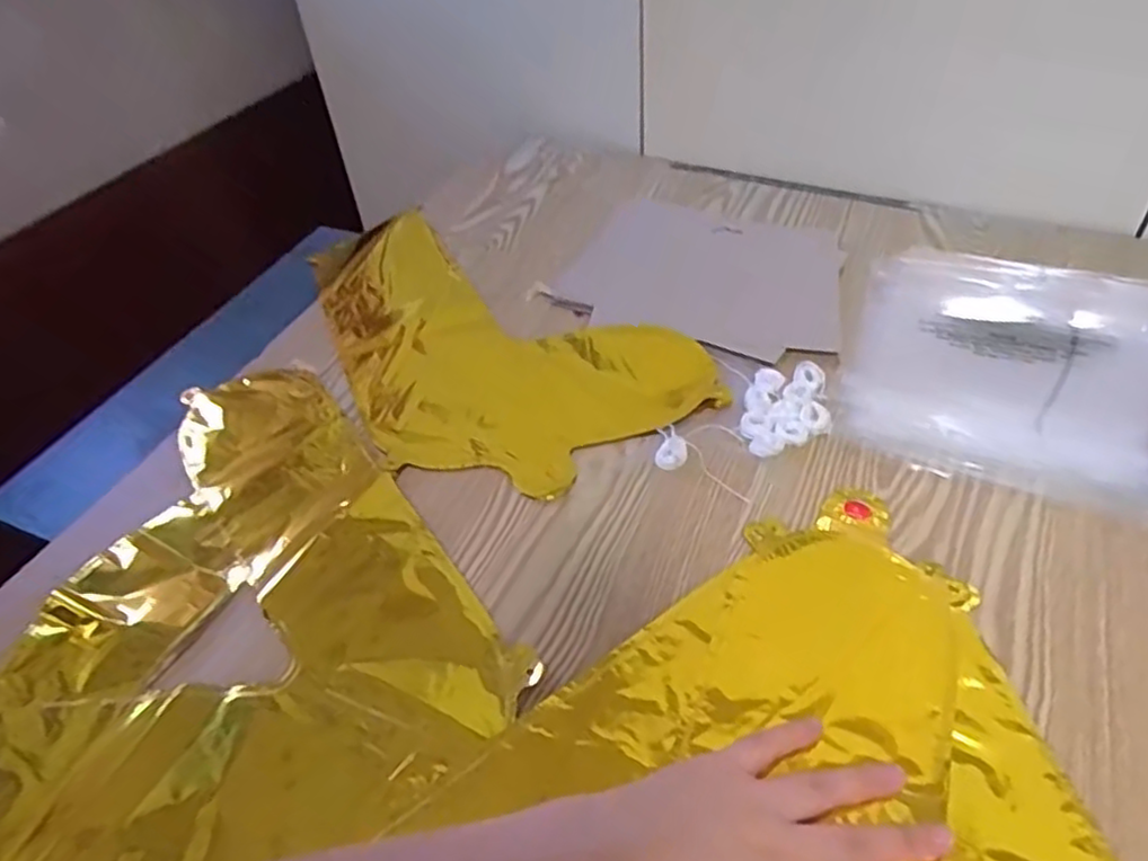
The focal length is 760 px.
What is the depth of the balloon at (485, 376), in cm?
61.8
